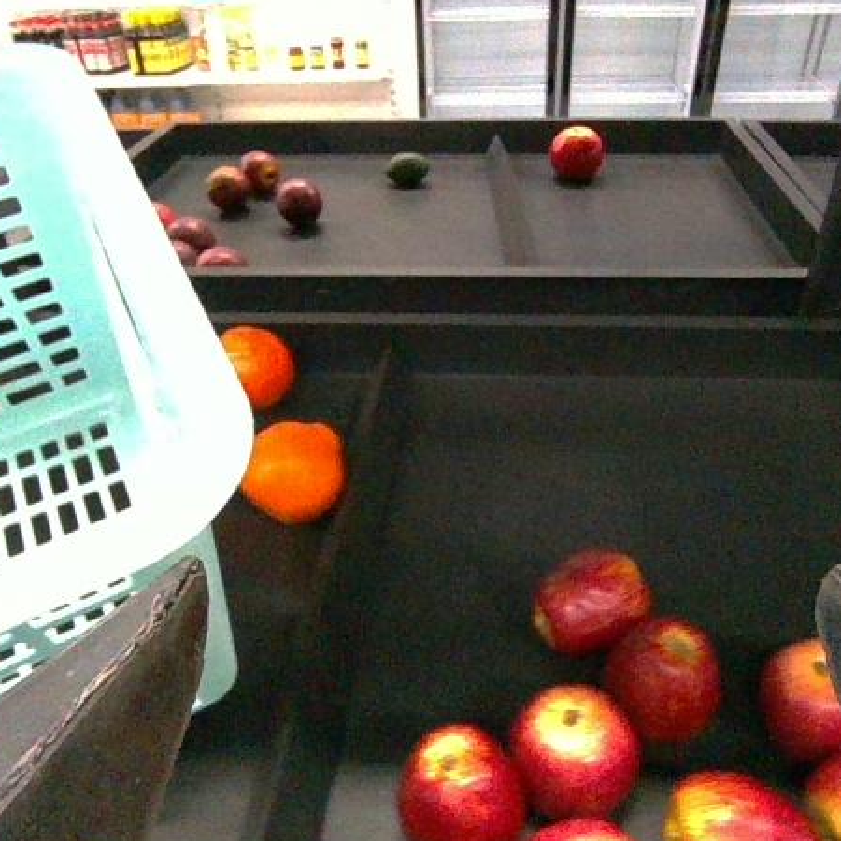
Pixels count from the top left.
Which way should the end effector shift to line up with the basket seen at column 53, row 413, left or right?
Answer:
left
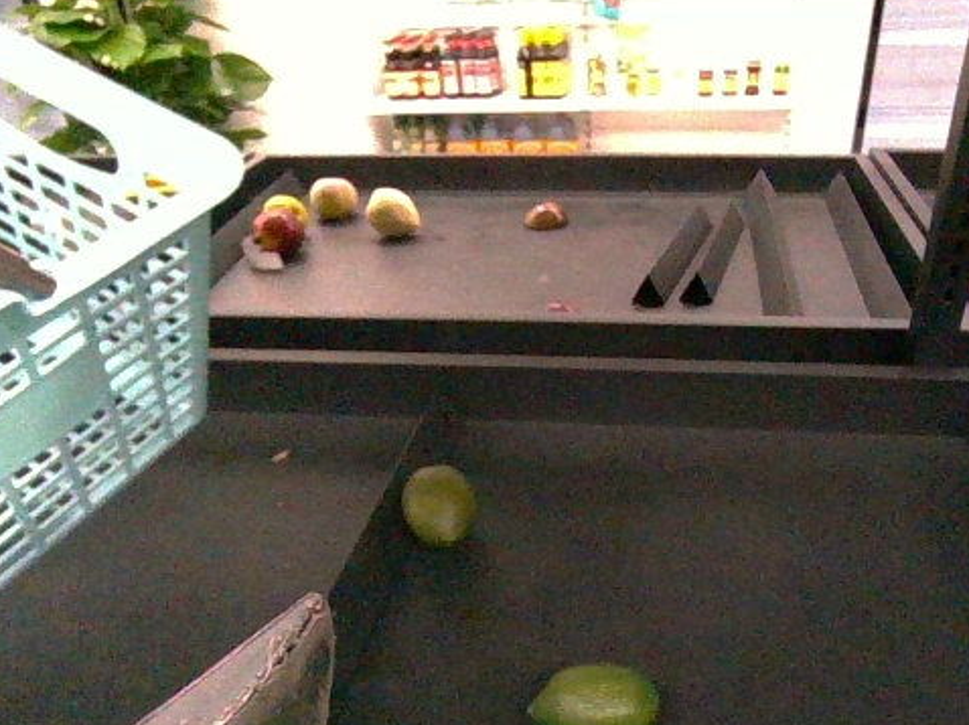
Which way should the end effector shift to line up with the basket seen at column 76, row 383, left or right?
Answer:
left
